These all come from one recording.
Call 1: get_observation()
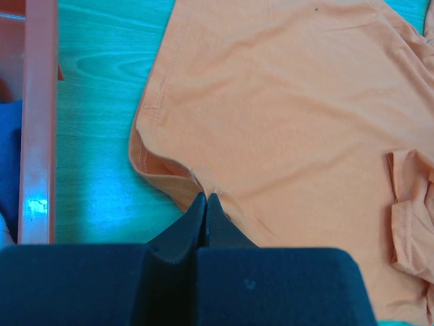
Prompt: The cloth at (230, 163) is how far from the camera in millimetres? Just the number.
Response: 248

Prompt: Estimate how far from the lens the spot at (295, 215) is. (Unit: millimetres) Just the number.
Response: 261

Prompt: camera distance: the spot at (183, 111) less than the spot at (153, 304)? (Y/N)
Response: N.

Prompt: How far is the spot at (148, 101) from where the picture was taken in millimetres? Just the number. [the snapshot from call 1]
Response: 233

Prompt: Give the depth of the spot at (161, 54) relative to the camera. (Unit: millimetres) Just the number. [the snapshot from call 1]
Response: 249

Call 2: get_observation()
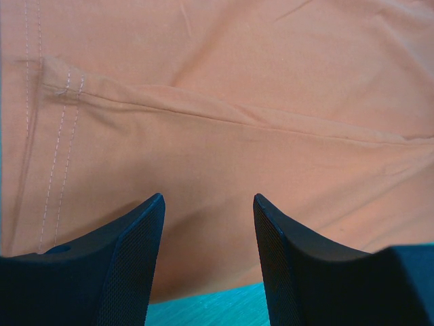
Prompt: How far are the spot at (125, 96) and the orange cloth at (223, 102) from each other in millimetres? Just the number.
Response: 67

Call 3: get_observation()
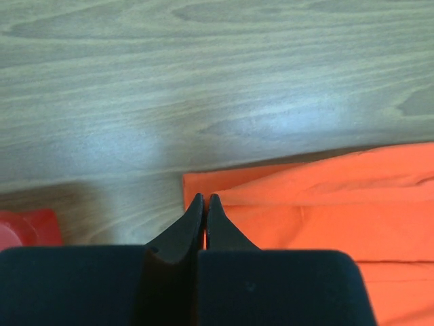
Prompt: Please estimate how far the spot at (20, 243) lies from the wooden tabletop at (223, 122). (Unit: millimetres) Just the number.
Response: 158

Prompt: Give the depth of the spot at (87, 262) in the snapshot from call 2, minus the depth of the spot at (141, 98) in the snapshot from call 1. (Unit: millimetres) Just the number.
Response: -167

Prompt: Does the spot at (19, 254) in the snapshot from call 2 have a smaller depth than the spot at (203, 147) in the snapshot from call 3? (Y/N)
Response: Y.

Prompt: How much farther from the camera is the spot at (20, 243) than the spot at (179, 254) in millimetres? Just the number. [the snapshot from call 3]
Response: 64

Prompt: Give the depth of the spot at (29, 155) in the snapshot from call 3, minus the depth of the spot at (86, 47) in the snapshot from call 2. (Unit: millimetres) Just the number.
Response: 45

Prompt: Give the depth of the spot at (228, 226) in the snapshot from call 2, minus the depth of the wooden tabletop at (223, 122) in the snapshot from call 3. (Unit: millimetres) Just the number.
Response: -42

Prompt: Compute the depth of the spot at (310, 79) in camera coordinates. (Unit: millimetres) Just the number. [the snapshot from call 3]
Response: 232

